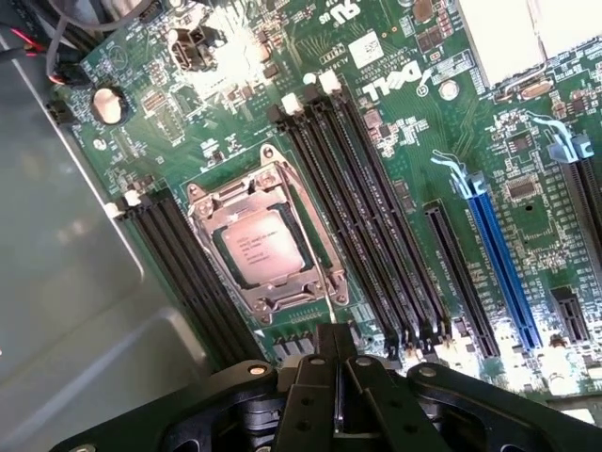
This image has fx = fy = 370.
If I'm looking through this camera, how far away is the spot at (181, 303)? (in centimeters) about 25.6 centimeters
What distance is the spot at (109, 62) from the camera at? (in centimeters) about 21.0 centimeters
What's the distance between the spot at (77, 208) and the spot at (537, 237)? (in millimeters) about 255 millimeters
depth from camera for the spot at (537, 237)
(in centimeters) about 17.5 centimeters
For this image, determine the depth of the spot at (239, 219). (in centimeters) about 21.2 centimeters
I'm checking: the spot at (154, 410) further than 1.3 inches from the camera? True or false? true
